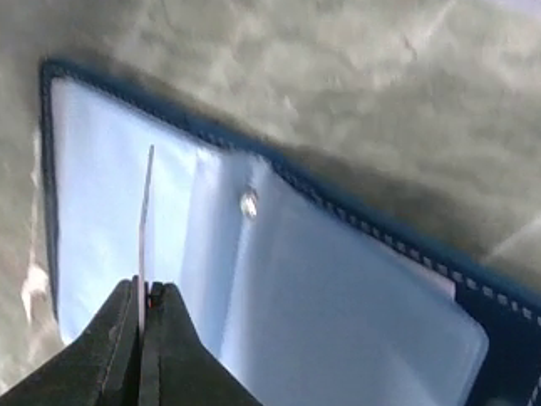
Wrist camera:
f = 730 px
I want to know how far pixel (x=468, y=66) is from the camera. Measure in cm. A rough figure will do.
14 cm

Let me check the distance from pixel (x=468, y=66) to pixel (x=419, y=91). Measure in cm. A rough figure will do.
1 cm

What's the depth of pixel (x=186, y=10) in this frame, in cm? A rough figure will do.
18 cm

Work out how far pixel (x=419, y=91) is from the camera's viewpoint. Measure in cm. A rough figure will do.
15 cm

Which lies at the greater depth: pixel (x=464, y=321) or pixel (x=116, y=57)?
pixel (x=116, y=57)

